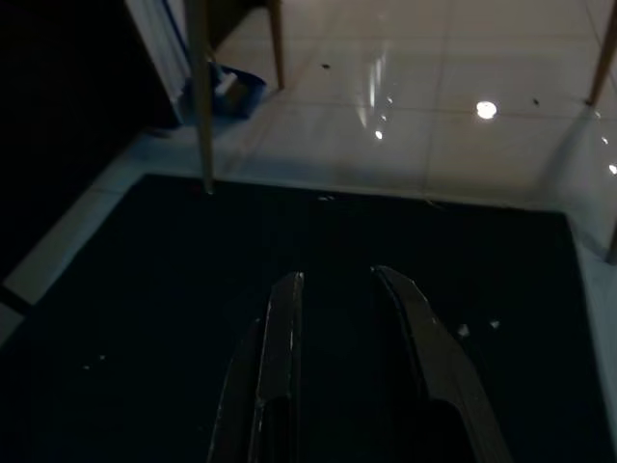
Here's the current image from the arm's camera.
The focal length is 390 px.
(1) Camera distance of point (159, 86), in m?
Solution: 1.332
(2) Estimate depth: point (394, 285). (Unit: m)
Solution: 0.093
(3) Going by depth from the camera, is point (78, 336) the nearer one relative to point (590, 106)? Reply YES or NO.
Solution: YES
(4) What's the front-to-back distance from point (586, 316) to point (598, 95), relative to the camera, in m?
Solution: 0.402
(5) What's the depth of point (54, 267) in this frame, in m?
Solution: 1.087
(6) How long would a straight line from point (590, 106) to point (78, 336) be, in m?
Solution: 1.557
